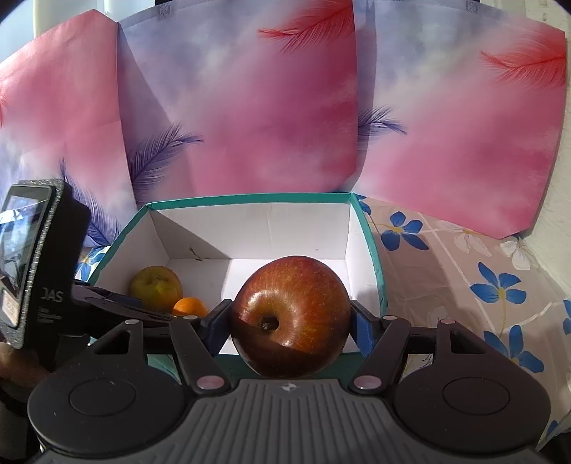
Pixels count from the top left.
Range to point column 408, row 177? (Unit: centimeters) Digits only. 43.3
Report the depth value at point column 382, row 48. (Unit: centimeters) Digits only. 33.2
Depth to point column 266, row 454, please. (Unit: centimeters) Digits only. 3.6
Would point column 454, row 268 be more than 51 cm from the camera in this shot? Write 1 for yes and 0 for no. 0
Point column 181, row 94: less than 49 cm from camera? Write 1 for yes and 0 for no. 1
